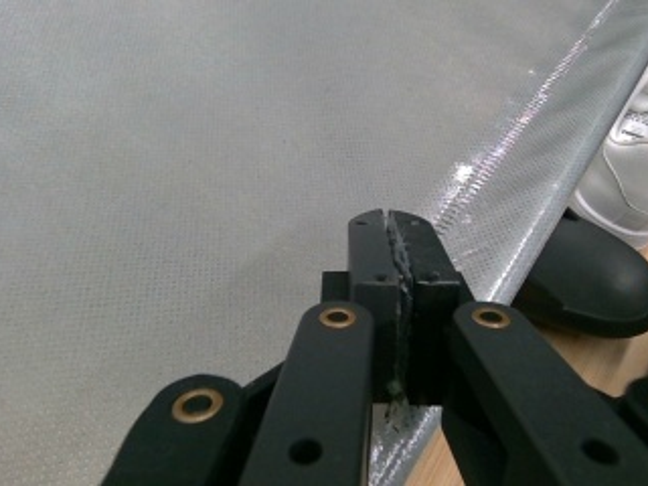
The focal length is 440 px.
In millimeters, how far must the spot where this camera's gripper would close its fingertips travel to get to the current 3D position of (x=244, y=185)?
67

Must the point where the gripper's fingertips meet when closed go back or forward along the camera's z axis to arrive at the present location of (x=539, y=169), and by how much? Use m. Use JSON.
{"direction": "forward", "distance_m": 0.023}

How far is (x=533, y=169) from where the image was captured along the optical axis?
13.5 cm

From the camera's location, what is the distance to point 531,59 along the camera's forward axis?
0.18 m

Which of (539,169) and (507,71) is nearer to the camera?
(539,169)

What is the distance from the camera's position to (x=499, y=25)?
191 mm

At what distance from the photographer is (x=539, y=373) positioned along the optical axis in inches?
2.30

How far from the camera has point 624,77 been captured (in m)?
0.15

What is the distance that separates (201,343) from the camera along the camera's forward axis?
121 millimetres

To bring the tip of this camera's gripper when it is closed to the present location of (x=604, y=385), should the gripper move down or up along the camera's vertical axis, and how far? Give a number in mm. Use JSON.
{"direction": "down", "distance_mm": 94}

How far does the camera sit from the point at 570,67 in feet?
0.55

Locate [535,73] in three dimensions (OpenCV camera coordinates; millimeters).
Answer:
(86, -68, 173)

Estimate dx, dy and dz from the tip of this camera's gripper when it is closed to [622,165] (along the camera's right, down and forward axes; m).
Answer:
(0.192, -0.060, 0.182)

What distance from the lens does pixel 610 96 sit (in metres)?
0.15

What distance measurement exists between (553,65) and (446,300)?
5.69 inches

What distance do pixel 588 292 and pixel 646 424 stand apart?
0.889 feet

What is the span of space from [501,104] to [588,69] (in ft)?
0.11

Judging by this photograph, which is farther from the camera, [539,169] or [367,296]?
[539,169]

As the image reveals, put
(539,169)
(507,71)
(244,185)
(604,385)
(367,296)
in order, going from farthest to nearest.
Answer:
(604,385)
(507,71)
(244,185)
(539,169)
(367,296)

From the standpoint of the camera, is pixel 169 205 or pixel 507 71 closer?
pixel 169 205

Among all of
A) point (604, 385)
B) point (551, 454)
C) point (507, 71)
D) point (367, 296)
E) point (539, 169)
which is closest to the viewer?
point (551, 454)

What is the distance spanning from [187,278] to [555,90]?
0.15m

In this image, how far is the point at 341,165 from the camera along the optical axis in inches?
6.37

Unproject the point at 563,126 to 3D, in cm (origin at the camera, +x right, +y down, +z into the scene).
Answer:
(8.1, -3.9, 14.4)

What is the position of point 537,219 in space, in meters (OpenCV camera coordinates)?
(0.052, -0.006, 0.105)

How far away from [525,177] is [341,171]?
0.206ft

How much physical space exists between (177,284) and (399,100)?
108 mm
